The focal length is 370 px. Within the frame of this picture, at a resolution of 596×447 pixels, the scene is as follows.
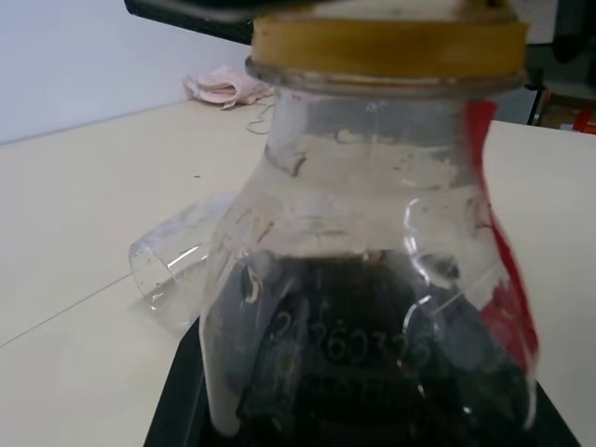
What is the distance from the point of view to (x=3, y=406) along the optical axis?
17.6cm

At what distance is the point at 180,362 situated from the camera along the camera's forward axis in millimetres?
69

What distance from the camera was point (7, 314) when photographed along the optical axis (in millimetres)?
228

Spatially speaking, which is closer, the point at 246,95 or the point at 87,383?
the point at 87,383

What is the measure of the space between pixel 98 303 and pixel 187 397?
0.687ft

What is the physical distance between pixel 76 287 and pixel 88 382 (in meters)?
0.086

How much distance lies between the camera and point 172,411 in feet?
0.195

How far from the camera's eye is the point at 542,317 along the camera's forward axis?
22.0 cm

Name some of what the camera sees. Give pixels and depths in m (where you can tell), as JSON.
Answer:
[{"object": "clear wine glass", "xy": [172, 270]}, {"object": "bottle", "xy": [372, 279], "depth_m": 0.095}, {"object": "dark drink", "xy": [372, 358]}]

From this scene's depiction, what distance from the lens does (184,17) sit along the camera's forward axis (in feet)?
0.311

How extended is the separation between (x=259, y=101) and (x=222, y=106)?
2.74 inches

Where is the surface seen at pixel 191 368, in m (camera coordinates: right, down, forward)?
(-0.020, 0.026, 0.067)

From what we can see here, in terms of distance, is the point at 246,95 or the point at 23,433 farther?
the point at 246,95

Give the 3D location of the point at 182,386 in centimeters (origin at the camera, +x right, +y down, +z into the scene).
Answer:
(-2.0, 2.8, 6.4)

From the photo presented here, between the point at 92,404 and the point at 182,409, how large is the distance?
0.505ft

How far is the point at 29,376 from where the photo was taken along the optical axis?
0.190 metres

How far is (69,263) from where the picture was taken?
0.273 metres

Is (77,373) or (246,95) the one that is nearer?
(77,373)
